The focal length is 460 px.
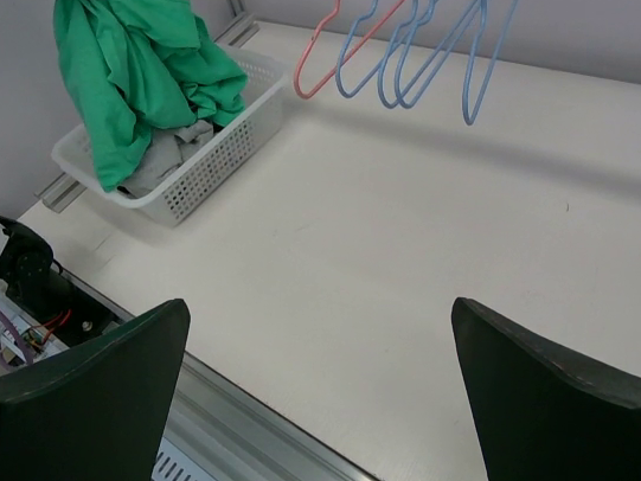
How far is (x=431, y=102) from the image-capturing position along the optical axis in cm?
79.4

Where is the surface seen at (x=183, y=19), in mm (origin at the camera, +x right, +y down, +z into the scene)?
(-179, -288, 607)

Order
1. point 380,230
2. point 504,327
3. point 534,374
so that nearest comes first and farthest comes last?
point 534,374 < point 504,327 < point 380,230

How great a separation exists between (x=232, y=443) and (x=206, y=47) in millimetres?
549

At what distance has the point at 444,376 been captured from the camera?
507 mm

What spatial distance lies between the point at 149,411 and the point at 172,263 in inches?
23.47

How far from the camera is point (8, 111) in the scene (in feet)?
2.636

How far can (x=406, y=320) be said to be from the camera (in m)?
0.557

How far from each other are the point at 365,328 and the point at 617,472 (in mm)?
501

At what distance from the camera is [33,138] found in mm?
852

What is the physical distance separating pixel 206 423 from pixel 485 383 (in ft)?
1.546

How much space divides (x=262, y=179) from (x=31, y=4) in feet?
1.598

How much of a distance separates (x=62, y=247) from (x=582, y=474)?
832 millimetres

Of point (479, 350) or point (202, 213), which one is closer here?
point (479, 350)

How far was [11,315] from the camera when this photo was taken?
68.7cm

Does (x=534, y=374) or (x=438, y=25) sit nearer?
(x=534, y=374)

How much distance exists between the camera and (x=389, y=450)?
471 mm

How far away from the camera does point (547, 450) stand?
0.283ft

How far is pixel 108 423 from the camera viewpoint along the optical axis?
3.75 inches

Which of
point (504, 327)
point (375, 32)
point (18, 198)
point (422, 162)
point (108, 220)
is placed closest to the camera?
point (504, 327)

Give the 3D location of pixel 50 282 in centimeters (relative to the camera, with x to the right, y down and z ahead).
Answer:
(-36.1, 5.6, 61.2)

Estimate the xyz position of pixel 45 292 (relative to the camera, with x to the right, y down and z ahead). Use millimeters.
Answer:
(-366, 69, 611)

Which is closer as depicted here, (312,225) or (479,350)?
(479,350)
